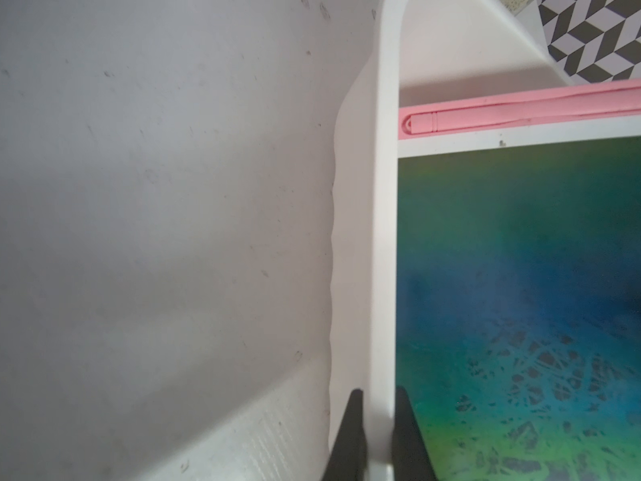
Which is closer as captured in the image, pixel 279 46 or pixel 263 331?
pixel 263 331

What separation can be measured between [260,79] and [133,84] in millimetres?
55

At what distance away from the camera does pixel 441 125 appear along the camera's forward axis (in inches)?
4.46

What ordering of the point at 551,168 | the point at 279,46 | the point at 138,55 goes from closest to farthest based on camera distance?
1. the point at 551,168
2. the point at 138,55
3. the point at 279,46

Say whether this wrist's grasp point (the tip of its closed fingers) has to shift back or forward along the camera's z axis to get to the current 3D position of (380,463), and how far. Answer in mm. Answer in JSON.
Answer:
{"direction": "back", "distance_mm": 25}

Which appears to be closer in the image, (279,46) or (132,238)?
(132,238)

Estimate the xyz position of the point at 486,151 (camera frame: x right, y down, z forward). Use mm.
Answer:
(71, -36, 107)

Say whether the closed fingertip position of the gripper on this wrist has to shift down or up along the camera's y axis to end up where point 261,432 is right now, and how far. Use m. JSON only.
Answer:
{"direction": "down", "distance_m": 0.027}

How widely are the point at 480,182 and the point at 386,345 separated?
3.02 inches

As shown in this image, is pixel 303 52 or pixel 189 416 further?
pixel 303 52

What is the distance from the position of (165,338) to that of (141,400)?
2.1cm

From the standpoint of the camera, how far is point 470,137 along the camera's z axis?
0.11 m

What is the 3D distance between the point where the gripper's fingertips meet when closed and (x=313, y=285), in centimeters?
6.3

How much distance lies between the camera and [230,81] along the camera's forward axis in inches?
5.61

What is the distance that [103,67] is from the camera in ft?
0.40

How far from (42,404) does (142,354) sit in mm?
27

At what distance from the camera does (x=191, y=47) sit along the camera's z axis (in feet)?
0.45

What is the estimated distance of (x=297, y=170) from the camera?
150mm

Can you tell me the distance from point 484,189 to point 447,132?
28mm

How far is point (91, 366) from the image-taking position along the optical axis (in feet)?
0.34

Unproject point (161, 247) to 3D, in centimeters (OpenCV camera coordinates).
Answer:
(-6.3, 0.3, 11.9)

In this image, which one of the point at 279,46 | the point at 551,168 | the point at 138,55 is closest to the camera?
the point at 551,168

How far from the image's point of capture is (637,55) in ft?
1.07

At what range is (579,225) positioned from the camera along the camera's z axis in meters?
0.10

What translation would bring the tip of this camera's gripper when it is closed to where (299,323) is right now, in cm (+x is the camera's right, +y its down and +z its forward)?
(-2.3, -1.4, 4.6)

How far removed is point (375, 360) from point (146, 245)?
99 mm

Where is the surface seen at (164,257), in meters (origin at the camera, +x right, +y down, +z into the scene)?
(-0.062, 0.007, 0.119)
